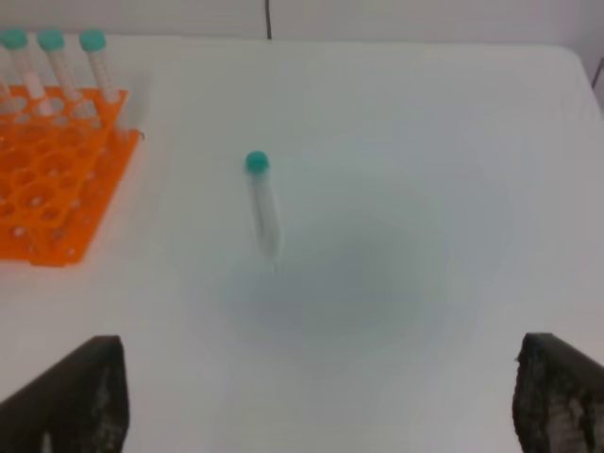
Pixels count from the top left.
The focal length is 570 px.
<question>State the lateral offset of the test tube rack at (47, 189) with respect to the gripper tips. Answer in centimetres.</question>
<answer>From here, 19.3 cm left.</answer>
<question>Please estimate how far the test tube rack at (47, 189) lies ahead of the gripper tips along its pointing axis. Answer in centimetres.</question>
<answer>33.8 cm more.</answer>
